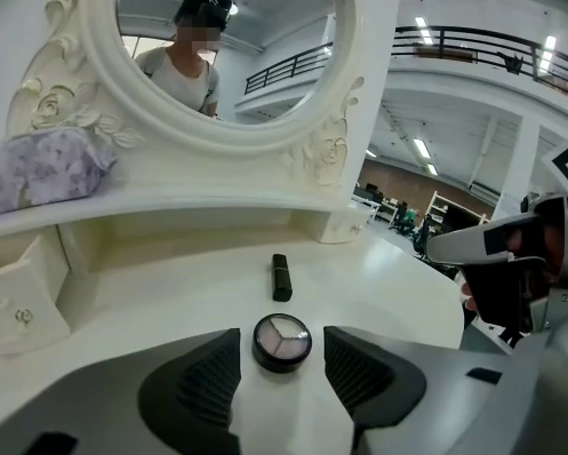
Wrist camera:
<question>Determine the distance from the black lipstick tube near x=281, y=278 to the small round eyeshadow compact near x=281, y=341. Use a full sentence.</question>
<answer>Taking depth into account, the black lipstick tube near x=281, y=278 and the small round eyeshadow compact near x=281, y=341 are 7.8 cm apart.</answer>
<question>What depth would a depth sensor at the camera report for the small round eyeshadow compact near x=281, y=341? Use a full sentence.</question>
<answer>The z-distance from the camera to the small round eyeshadow compact near x=281, y=341 is 11.8 cm.</answer>
<question>What's nearer the camera in this picture, pixel x=253, y=209 or the black lipstick tube near x=281, y=278? Use a full sentence.</question>
<answer>Depth-wise, of pixel x=253, y=209 and the black lipstick tube near x=281, y=278, the nearer is the black lipstick tube near x=281, y=278.</answer>
<question>distance camera pixel x=359, y=247
Use a full sentence.</question>
<answer>The camera sees pixel x=359, y=247 at a depth of 39.3 cm.</answer>
<question>What depth does the camera see pixel x=281, y=337 at? Use a full sentence.</question>
<answer>Pixel x=281, y=337 has a depth from the camera of 12.1 cm.</answer>
<question>Please compare pixel x=335, y=125 and pixel x=199, y=284 and say which is nearer to the camera. Use a full sentence.</question>
<answer>Measured from the camera, the closer of pixel x=335, y=125 and pixel x=199, y=284 is pixel x=199, y=284.</answer>
<question>By how much does the camera's distance to pixel x=338, y=101 exceed its distance to pixel x=252, y=204? Use a full sentence.</question>
<answer>Taking pixel x=252, y=204 as the reference, pixel x=338, y=101 is farther away by 13.2 cm.</answer>
